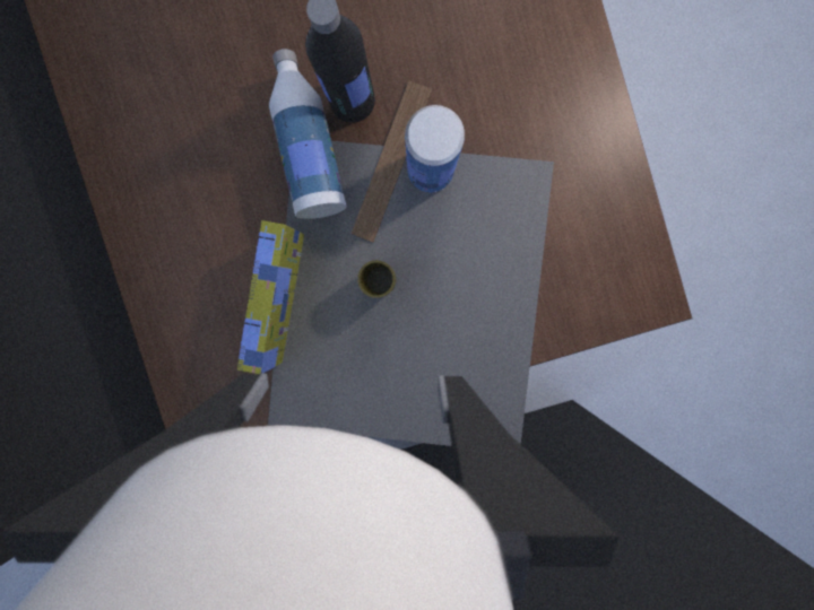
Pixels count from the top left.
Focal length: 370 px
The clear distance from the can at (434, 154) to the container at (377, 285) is 0.115 m.
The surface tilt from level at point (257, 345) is 0 deg.
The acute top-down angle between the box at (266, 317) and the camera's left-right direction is 80 deg.
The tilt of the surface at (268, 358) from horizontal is 89 deg.
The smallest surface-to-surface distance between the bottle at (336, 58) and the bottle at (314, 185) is 0.008 m.
